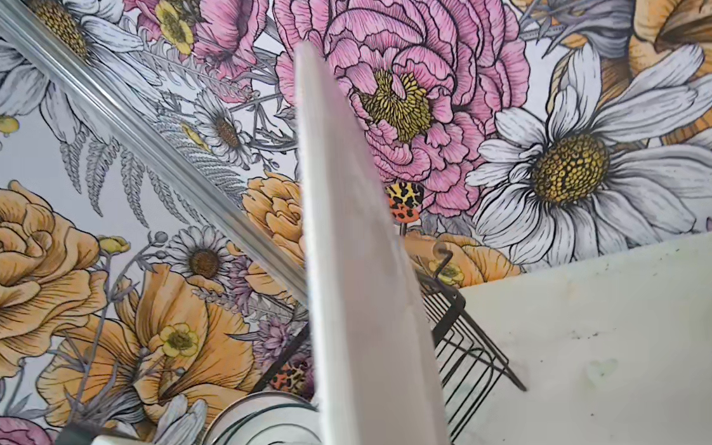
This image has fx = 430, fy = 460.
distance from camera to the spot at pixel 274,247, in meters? Close to 0.94 m.
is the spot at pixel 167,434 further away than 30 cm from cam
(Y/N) Y
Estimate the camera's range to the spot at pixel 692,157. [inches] It's about 16 in away.
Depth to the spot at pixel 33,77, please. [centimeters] That's 83 cm.
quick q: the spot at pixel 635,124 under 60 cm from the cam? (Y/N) Y
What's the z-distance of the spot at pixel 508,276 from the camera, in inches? It's about 25 in away.
